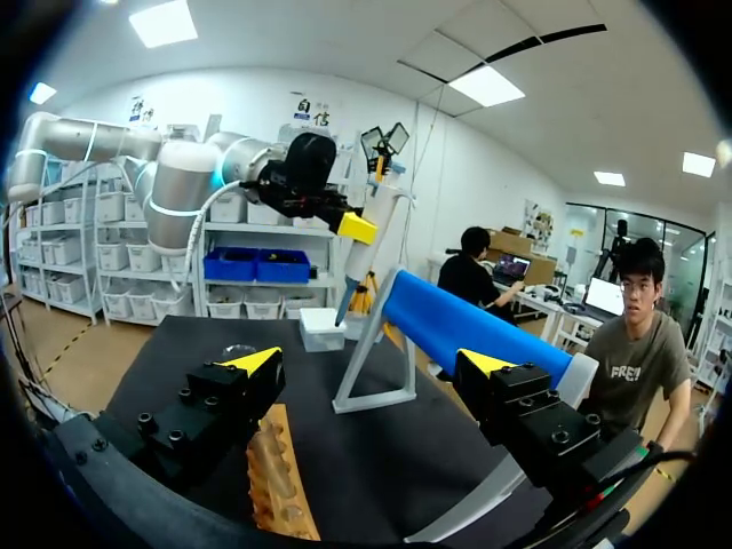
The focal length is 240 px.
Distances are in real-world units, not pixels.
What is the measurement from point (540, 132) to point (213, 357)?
3700 mm

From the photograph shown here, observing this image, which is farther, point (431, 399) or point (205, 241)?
point (205, 241)

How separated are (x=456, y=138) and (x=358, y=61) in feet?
5.350

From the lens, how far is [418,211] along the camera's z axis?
2.705m

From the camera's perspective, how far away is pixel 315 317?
609mm

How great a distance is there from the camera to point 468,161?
2.831 meters

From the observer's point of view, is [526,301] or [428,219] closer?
[526,301]

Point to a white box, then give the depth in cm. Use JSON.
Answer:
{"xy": [321, 334], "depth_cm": 55.8}

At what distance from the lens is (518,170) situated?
325.2 centimetres

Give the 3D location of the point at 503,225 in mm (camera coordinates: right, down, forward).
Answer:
(2074, -646, 3330)

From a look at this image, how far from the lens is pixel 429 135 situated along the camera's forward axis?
8.334 feet

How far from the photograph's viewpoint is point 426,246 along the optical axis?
9.342ft

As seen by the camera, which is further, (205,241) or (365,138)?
(365,138)

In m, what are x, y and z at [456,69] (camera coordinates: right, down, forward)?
(0.790, -1.820, 1.555)

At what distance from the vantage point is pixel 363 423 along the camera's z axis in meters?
0.353

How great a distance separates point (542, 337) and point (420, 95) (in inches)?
106.36

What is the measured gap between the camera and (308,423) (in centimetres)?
33.4

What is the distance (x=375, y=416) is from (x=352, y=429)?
0.174ft
